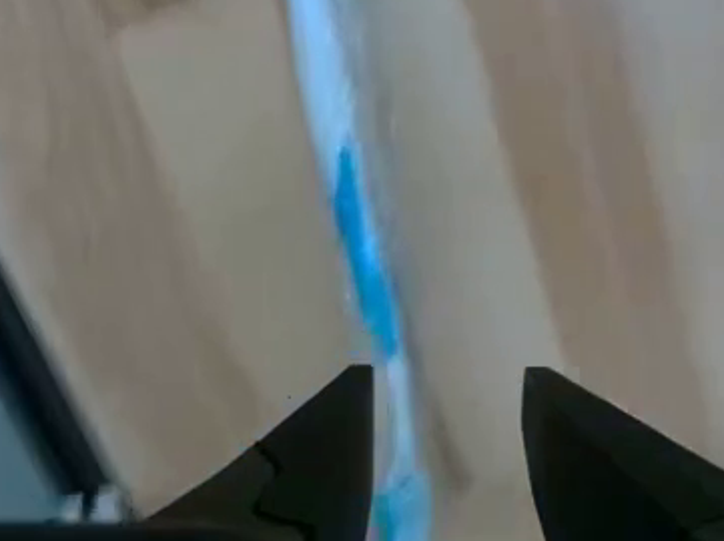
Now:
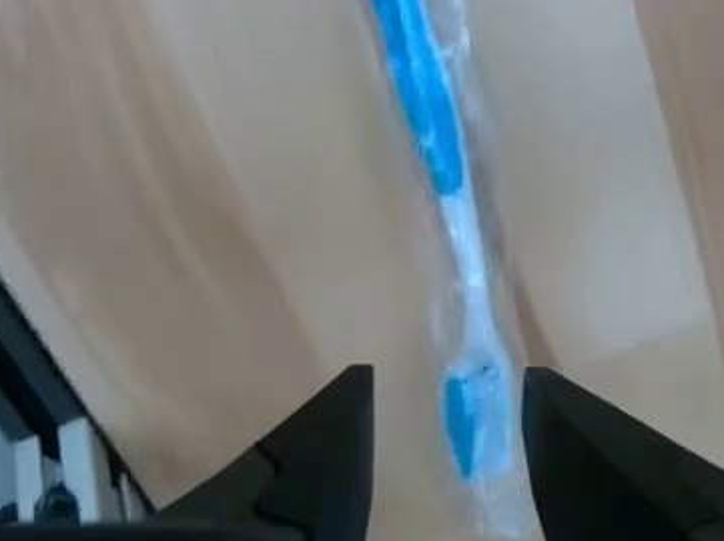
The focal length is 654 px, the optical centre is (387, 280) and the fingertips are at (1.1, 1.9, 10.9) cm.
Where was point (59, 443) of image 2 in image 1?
[95, 505]
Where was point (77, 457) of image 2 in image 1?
[107, 513]
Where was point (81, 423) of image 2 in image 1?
[113, 492]
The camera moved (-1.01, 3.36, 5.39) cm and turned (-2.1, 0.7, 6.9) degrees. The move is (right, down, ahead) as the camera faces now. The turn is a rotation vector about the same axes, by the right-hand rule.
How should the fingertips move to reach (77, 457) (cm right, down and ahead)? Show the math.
Match in image 1: (107, 513)
Lens distortion: small
With the camera's turn undone = (107, 513) rotated by (2.1, -0.7, -6.9) degrees = (130, 519)
Shift in y = 519 − 457 = 62 px
Pixels from centre = 519 − 280 = 239 px
Depth = (focal length × move down − pixels from centre × move ahead) / shift = (654 × 3.36 − 239 × 5.39) / 62 = (2197.44 − 1288.21) / 62 = 909.23 / 62 = 14.7 cm
Right of the camera = (x − centre x) × depth / focal length = (77 − 387) × 14.7 / 654 = -7.0 cm
Down from the camera = (y − centre y) × depth / focal length = (457 − 280) × 14.7 / 654 = 4.0 cm
Offset = (right, down, depth) − fingertips = (-7.0, 4.0, 14.7) − (1.1, 1.9, 10.9) = (-8.1, 2.1, 3.8) cm
Between the fingers? no
